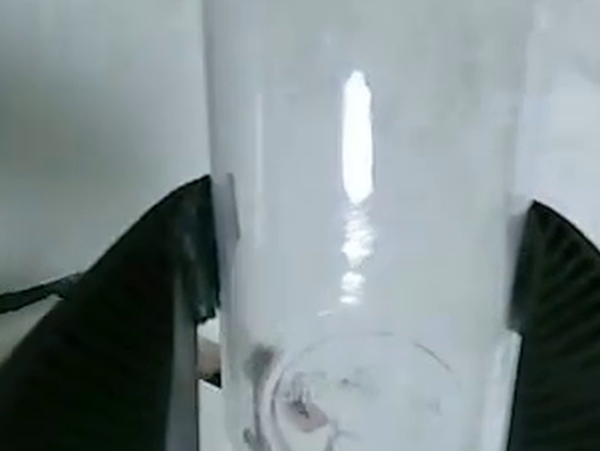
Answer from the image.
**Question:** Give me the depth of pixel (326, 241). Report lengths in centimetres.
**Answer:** About 14.0 cm.

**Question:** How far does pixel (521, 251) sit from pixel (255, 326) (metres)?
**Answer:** Close to 0.047 m.

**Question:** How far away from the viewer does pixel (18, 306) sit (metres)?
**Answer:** Somewhere near 0.240 m.

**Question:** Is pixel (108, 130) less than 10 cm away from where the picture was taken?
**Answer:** no

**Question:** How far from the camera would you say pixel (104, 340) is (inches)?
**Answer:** Roughly 5.0 in.

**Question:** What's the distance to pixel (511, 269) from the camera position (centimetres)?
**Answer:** Looks like 15.1 cm.

